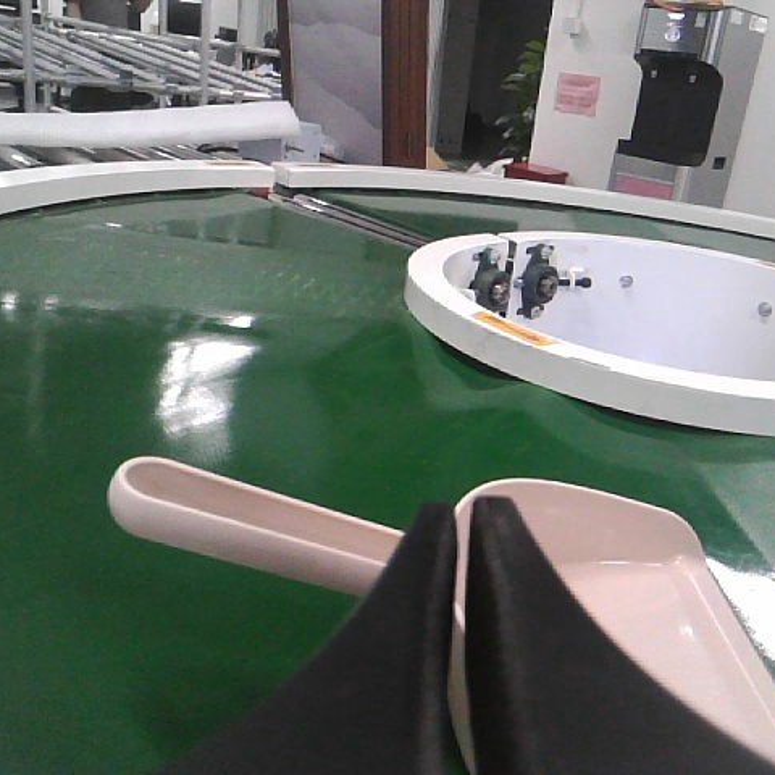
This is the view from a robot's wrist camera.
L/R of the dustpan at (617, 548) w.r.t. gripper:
right
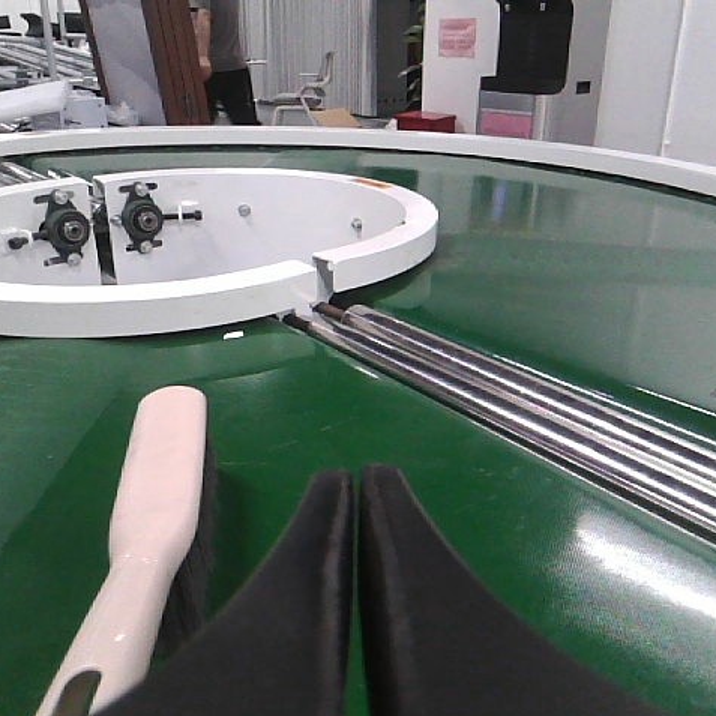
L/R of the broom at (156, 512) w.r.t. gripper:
left
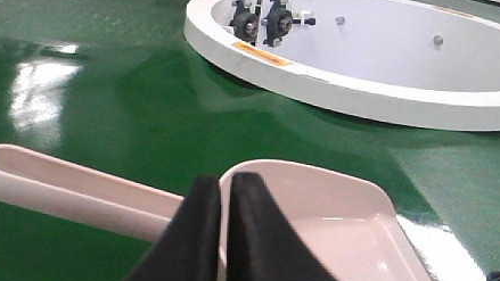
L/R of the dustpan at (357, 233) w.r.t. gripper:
right
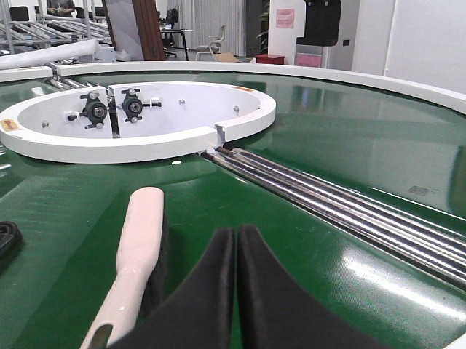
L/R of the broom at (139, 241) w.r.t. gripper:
left
